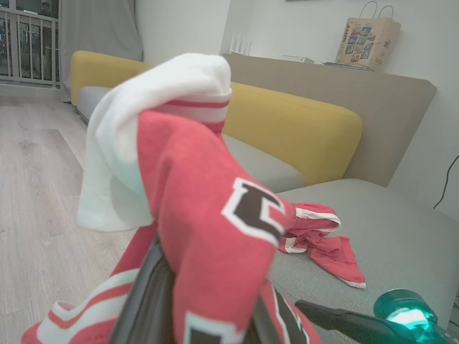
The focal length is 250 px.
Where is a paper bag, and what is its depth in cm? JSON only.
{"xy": [368, 35], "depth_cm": 140.1}
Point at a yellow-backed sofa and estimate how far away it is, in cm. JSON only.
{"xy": [283, 122], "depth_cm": 136.6}
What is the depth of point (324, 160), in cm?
121.3
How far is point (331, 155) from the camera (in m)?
1.209
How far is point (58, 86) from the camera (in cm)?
321.4
